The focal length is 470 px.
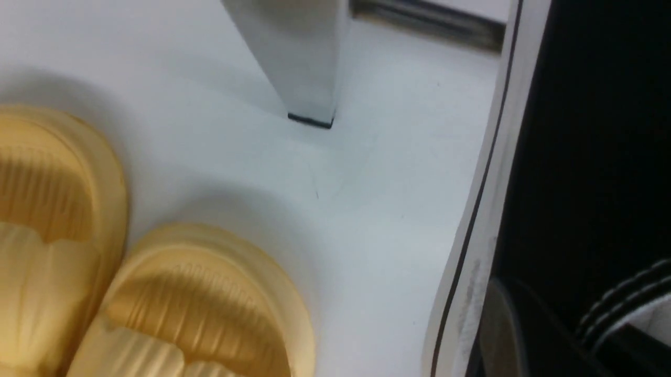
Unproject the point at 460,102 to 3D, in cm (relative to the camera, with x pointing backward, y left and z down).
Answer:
(-23.8, -6.2, -4.6)

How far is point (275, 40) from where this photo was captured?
0.399 feet

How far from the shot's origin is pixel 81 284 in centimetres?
20.3

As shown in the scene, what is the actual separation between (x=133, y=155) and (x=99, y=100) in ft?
0.103

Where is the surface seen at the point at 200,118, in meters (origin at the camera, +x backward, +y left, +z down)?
(-0.234, 0.068, -0.038)

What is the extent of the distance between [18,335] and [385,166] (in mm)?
173

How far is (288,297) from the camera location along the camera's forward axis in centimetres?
21.3

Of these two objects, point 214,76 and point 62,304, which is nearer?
point 62,304

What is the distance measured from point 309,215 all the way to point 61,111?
125 mm

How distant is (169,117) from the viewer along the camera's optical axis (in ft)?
0.768

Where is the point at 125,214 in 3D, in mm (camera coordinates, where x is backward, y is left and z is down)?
(-226, 101, 10)

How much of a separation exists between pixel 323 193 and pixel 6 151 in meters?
0.144

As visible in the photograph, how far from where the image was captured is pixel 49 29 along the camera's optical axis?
0.757 ft

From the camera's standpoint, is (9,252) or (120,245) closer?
(9,252)

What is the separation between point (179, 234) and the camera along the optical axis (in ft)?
0.693

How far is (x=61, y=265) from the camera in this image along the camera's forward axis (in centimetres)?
19.6

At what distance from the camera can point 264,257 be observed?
21.6 centimetres

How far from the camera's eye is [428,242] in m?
0.241

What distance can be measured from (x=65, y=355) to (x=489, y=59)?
23.8 cm

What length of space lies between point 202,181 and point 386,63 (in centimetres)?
10.9

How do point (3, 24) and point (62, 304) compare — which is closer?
point (62, 304)
